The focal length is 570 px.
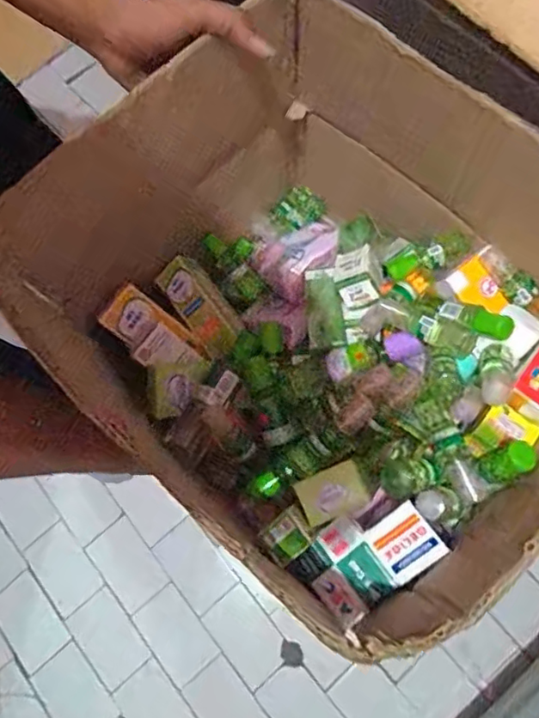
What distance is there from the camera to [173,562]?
104.6 cm

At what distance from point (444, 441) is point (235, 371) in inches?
6.97

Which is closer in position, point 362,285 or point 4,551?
point 362,285

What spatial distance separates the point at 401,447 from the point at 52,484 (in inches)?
34.20

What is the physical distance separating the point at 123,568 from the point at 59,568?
0.399ft

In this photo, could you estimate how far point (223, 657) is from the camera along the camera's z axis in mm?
1007

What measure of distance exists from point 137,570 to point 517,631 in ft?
2.193

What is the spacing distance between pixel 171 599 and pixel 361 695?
0.358 m

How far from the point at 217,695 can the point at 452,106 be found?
99.1 centimetres

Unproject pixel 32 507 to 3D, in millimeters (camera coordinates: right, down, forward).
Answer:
(-446, 277, 1083)

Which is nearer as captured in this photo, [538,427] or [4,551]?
[538,427]

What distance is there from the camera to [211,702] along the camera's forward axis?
994 mm

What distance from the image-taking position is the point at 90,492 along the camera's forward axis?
1.079 m

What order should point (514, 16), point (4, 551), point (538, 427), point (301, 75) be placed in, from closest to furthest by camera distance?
point (514, 16)
point (538, 427)
point (301, 75)
point (4, 551)

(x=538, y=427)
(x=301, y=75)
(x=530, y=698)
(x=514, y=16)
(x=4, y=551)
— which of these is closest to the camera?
(x=514, y=16)

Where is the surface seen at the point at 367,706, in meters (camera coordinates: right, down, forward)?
(0.162, 0.573, 0.973)

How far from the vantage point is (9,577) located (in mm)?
1074

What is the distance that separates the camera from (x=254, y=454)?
469mm

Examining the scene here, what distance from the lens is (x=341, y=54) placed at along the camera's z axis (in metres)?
0.405

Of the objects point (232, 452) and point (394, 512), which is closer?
point (394, 512)

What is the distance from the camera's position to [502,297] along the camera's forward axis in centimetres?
46.3

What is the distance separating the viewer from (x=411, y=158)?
45.2cm

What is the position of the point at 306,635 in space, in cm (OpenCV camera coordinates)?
(6.4, 47.9, 101.3)
